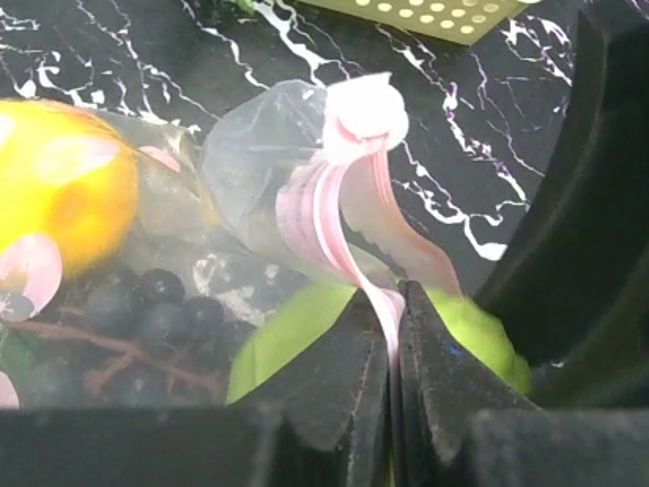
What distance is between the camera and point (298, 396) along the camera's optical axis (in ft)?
0.274

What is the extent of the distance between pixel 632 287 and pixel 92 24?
1.130 feet

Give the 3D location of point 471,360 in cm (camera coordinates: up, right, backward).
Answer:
(-1.6, 2.1, -9.5)

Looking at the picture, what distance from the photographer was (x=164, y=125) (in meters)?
0.389

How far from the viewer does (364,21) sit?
17.42 inches

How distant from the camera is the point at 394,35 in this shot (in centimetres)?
44.7

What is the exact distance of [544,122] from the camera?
0.469m

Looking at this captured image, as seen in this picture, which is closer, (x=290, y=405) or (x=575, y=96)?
(x=290, y=405)

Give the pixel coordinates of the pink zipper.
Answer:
(339, 188)

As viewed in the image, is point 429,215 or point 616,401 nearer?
point 616,401

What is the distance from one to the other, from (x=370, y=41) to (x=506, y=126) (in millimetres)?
110

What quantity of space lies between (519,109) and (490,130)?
0.030 metres

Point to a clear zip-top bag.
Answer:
[181, 204]

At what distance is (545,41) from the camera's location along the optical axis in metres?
0.485

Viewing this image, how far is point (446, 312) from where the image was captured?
0.176 m

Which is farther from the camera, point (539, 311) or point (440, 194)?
point (440, 194)

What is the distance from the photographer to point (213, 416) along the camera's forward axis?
0.035 m

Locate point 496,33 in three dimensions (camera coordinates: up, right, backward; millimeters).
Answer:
(151, 124, -472)

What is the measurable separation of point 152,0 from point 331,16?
0.110 meters
